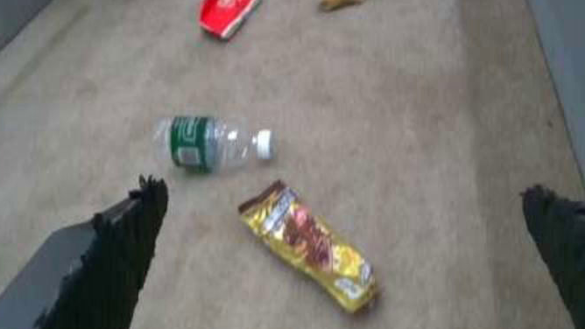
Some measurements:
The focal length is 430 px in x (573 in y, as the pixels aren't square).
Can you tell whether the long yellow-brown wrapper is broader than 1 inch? yes
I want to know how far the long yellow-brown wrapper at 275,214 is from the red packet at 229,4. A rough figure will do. I'd say 20 inches.
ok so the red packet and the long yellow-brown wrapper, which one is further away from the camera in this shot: The red packet lies farther out.
